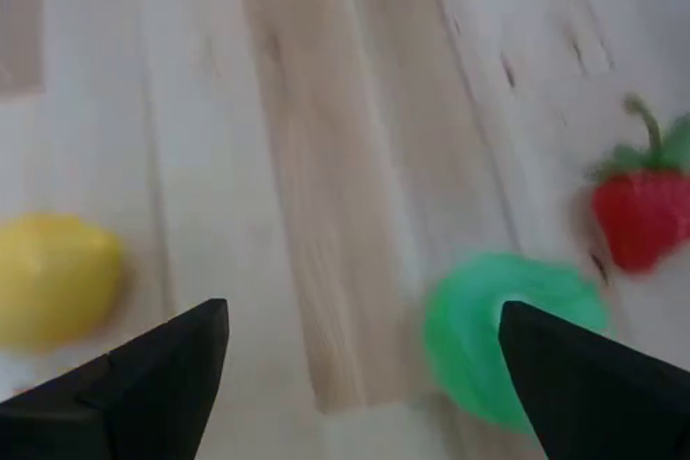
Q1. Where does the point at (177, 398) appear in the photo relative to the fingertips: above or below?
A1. below

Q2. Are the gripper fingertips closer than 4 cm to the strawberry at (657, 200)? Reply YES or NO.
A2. NO

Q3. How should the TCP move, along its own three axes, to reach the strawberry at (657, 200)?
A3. right by 8.4 cm / up by 2.2 cm / forward by 2.7 cm

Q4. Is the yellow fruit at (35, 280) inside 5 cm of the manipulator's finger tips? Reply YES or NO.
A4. NO

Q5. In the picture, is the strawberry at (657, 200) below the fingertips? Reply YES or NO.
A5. NO

